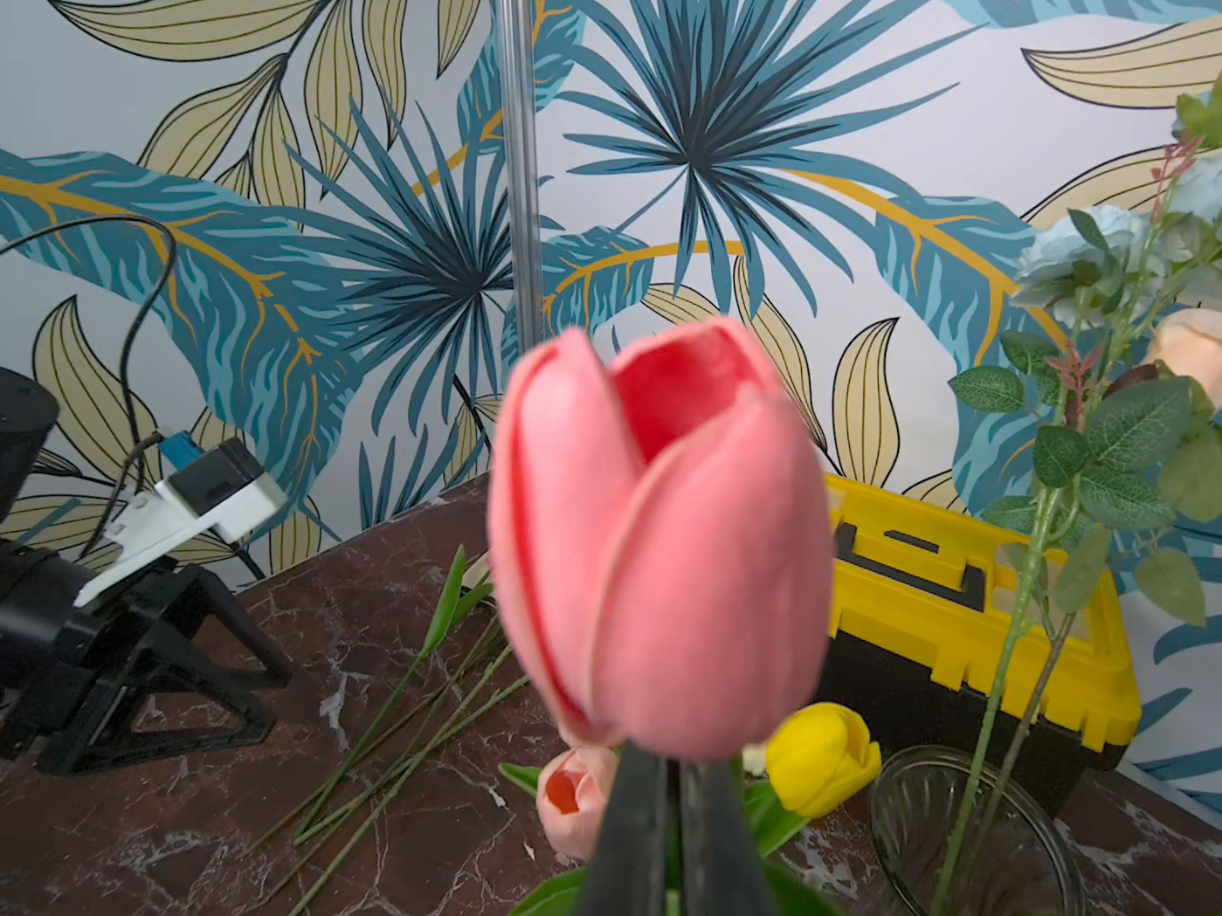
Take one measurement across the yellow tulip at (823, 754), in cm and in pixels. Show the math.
Real size ≈ 4.4 cm
Edges: (774, 788), (866, 726)
Size in pixels = √((866 - 774)² + (788 - 726)²) = 111 px
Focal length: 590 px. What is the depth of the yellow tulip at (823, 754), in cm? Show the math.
Depth = focal length × real size / size in pixels = 590 × 4.4 / 111 = 23.4 cm
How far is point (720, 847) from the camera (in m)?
0.066
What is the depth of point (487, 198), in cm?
88.2
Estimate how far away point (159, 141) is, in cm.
57.8
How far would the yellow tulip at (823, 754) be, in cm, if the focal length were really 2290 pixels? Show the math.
Depth = focal length × real size / size in pixels = 2290 × 4.4 / 111 = 90.8 cm
